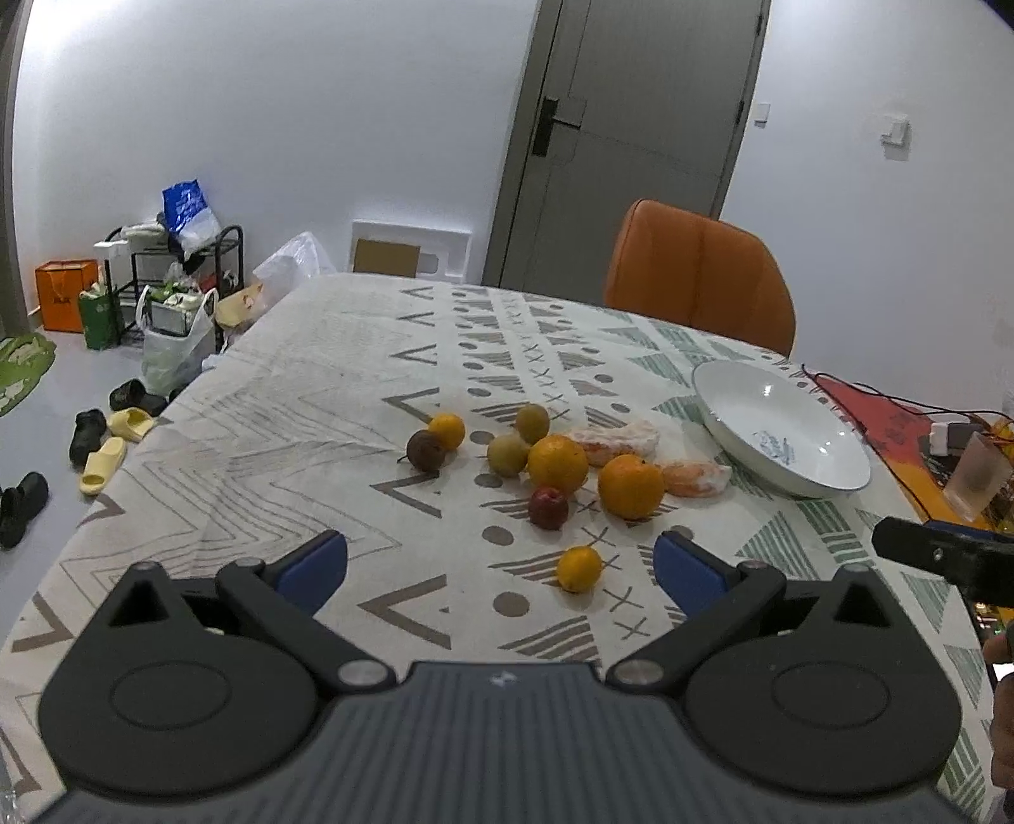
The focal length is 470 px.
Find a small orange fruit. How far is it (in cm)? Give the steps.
Position in the image: (578, 569)
Edges: (566, 591), (591, 547)
Span in the image = √((591 - 566)² + (591 - 547)²) = 51 px
Actual span ≈ 2.7 cm
Depth = focal length × actual span / span in the image = 470 × 2.7 / 51 = 24.9 cm
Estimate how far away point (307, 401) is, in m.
0.326
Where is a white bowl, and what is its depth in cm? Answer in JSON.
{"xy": [842, 471], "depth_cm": 36.9}
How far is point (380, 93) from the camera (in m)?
1.359
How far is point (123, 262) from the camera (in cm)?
147.3
